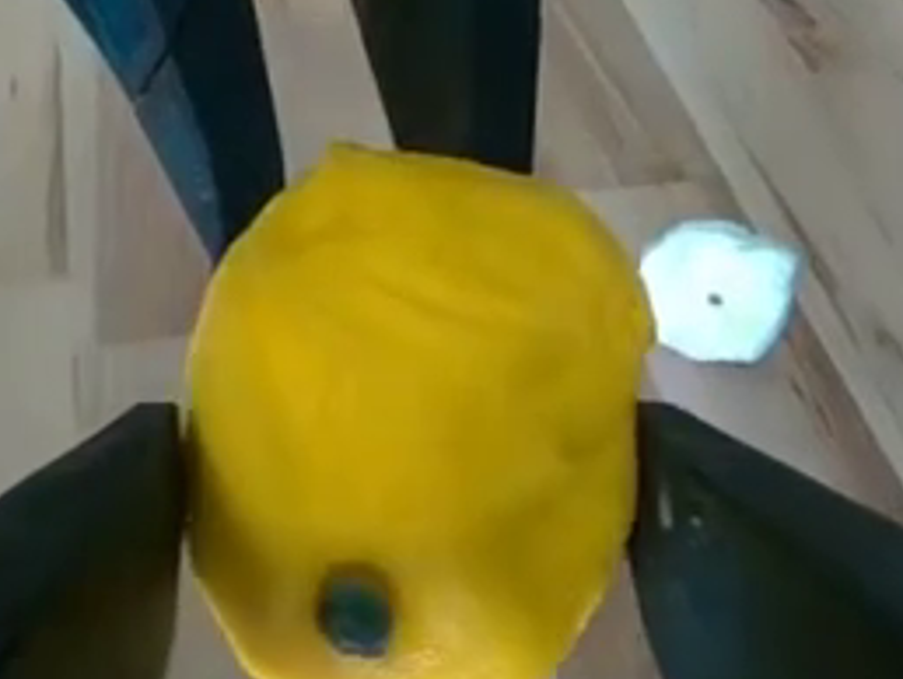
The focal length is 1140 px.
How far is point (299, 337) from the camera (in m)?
0.093
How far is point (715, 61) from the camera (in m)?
0.340
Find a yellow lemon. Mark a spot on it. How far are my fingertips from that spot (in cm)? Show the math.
Where the fingertips would meet: at (417, 464), depth ≈ 11.0 cm
Yellow lemon: at (425, 327), depth ≈ 9.2 cm
Ahead = object depth - fingertip depth = 9.2 - 11.0 = -1.8 cm
Right of the fingertips ≈ -0.1 cm
Down from the fingertips ≈ -1.4 cm
Straight-line distance = √(ahead² + right² + down²) = √((-1.8)² + (-0.1)² + (-1.4)²) = 2.3 cm
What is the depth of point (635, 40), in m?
0.346
